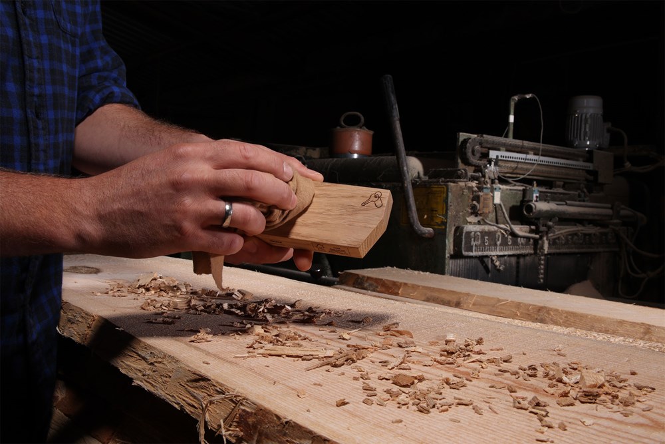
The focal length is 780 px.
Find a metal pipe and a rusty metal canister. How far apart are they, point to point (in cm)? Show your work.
Metal pipe: at (402, 158), depth ~ 218.5 cm
Rusty metal canister: at (351, 137), depth ~ 258.3 cm
Difference across the image ~ 16.9 cm
Depth difference = 258.3 - 218.5 = 39.8 cm
Distance = sqrt(difference across the image**2 + depth difference**2) = sqrt(16.9**2 + 39.8**2) = 43.2 cm
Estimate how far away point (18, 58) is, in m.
1.031
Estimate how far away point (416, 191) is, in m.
2.261
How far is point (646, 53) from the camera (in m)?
3.207
